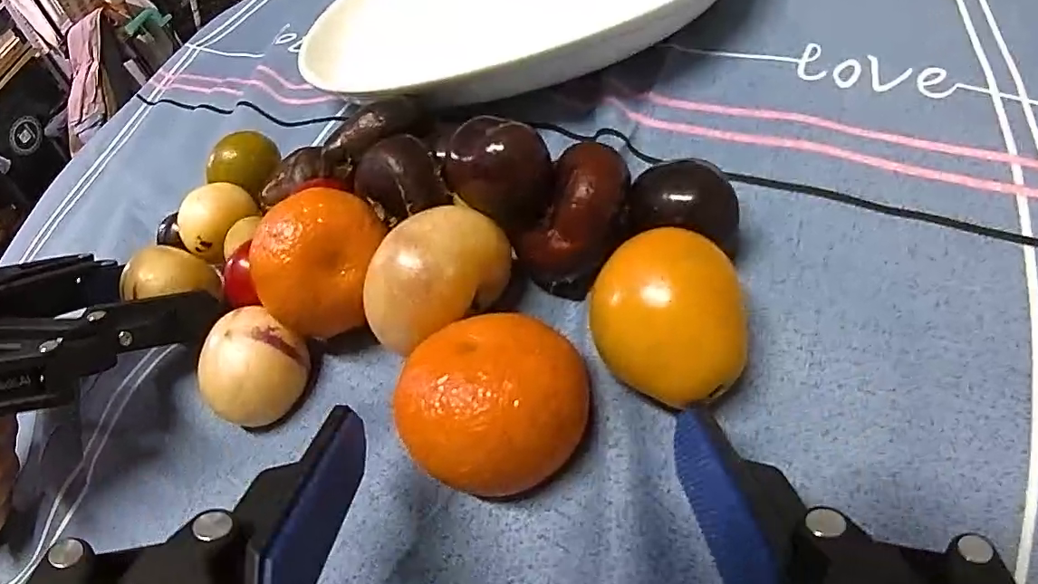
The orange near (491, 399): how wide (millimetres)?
44 mm
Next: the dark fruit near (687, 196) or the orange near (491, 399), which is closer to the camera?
the orange
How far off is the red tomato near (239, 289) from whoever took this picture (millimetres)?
181 mm
